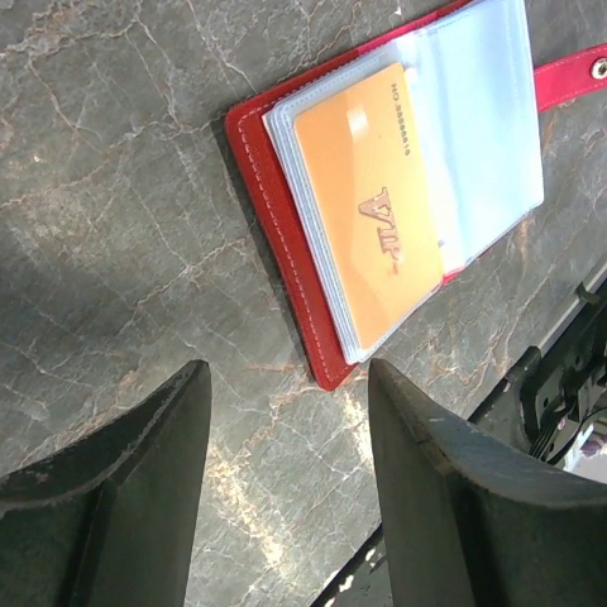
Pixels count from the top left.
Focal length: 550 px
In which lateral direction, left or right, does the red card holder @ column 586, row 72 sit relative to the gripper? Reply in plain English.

Right, I think.

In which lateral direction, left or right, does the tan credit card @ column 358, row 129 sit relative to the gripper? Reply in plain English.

Right, I think.

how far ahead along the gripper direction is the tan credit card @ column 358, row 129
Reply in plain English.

The tan credit card @ column 358, row 129: 7.4 centimetres.

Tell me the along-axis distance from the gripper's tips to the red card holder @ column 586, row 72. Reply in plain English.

About 17.4 centimetres, forward only.

